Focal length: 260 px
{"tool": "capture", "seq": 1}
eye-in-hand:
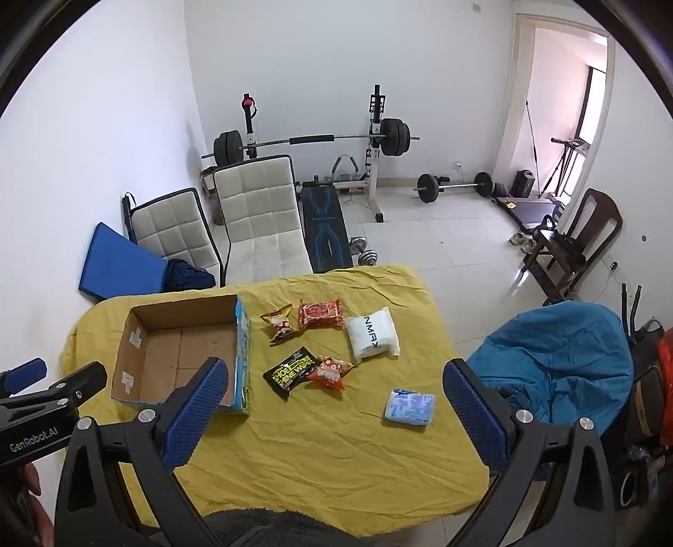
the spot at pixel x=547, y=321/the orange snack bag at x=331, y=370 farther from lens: The spot at pixel x=547, y=321.
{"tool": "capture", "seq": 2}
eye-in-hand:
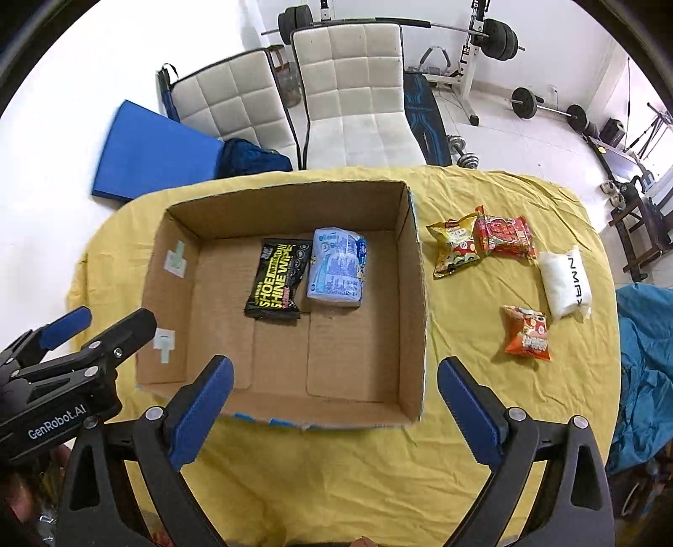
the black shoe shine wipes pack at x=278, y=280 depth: 13.6 inches.
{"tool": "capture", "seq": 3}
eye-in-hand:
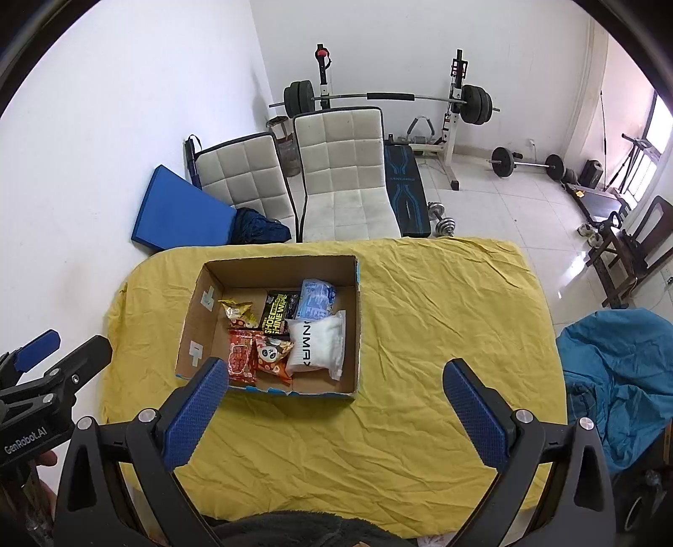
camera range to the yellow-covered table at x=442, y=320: 20.1 inches.
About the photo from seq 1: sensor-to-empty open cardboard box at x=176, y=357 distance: 22.1 inches.
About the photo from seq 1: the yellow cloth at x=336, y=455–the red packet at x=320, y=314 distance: 13.1 inches.
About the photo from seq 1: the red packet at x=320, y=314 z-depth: 24.9 inches.
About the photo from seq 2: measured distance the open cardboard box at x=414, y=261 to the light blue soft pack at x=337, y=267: 3.9 inches.
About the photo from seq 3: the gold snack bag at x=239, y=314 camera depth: 19.6 inches.
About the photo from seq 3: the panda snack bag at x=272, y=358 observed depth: 17.5 inches.
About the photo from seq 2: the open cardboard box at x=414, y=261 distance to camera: 10.1 inches.
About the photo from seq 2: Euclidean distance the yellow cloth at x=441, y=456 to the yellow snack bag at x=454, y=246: 11.2 inches.
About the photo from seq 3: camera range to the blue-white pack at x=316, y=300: 20.1 inches.
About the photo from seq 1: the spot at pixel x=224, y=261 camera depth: 49.4 inches.
